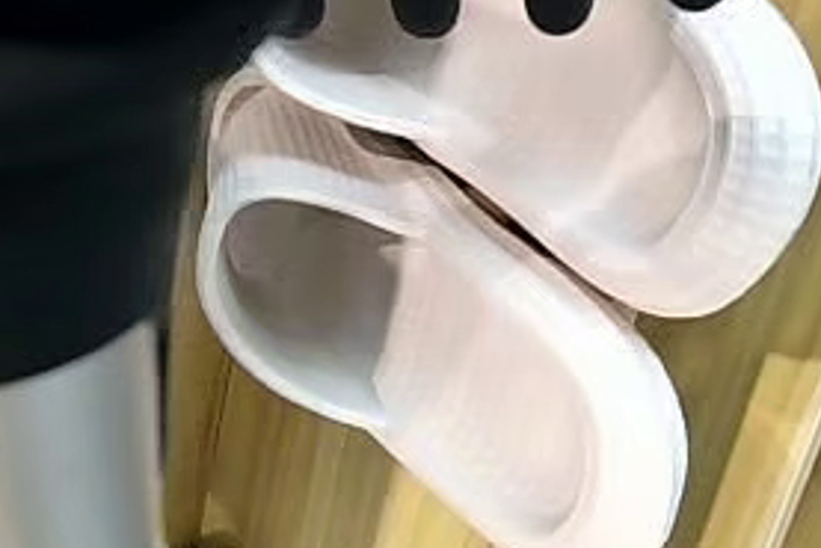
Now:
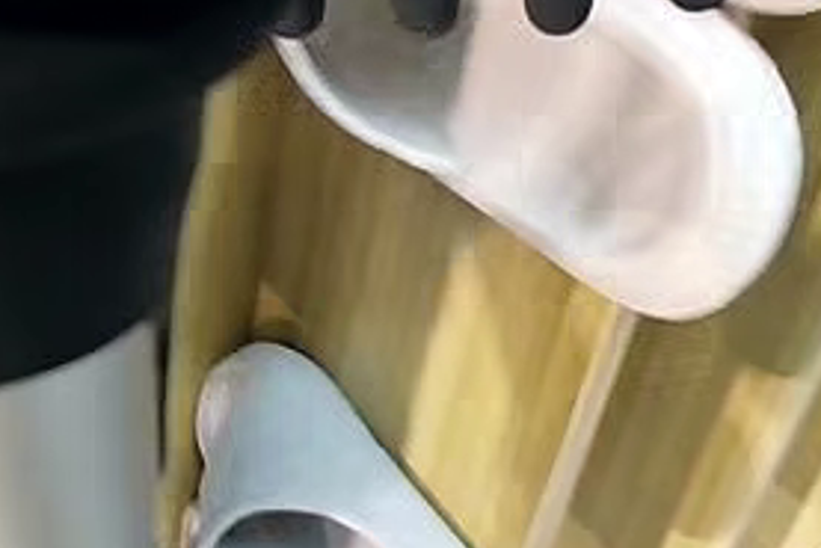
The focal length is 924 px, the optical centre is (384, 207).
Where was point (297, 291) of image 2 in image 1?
[241, 509]
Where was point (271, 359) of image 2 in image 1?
out of view
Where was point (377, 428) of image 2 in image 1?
out of view
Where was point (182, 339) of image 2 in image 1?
out of view
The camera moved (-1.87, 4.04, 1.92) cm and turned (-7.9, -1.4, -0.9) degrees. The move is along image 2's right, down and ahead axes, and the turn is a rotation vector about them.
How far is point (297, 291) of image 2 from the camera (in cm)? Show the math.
Same point in image 1: (241, 509)
Lens distortion: small
Corrected for the turn = (241, 509) rotated by (7.9, 1.4, 0.9) degrees = (265, 370)
Disparity in y = 370 - 291 = 79 px
Pixels from centre = 370 - 207 = 163 px
Depth = (focal length * move down - pixels from centre * move ahead) / disparity = (924 * 4.04 - 163 * 1.92) / 79 = (3732.96 - 312.96) / 79 = 3420 / 79 = 43.3 cm
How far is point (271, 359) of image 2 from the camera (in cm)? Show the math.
Same point in image 1: out of view, so can't triangulate
Depth ≈ 43.2 cm
